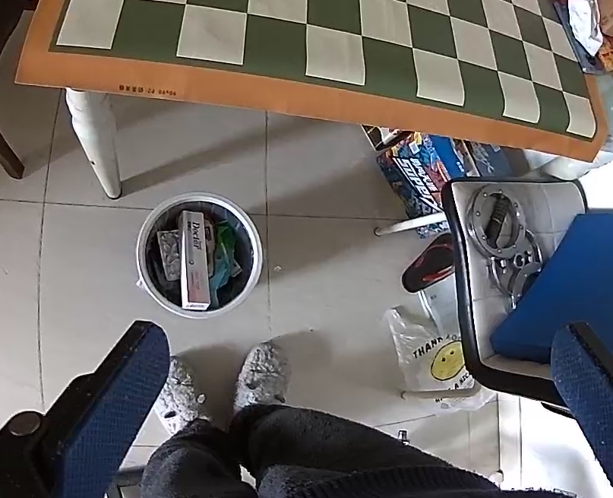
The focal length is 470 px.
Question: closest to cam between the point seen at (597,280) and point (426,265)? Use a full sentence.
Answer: Comparing how far the point seen at (597,280) and point (426,265) are from the camera, the nearer is the point seen at (597,280).

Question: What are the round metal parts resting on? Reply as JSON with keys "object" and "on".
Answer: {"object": "round metal parts", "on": "chair seat"}

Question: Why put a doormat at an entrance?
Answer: To wipe dirt off shoes

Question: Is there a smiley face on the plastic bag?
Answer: Yes, the plastic bag has a yellow smiley face on it.

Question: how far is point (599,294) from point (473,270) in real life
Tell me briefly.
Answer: The distance of point (473,270) from point (599,294) is about 0.262 m.

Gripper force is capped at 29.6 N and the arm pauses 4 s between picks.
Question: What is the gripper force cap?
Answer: The gripper force is capped at 29.6 N.

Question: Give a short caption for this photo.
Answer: Cluttered tiled floor beside a checkered tabletop

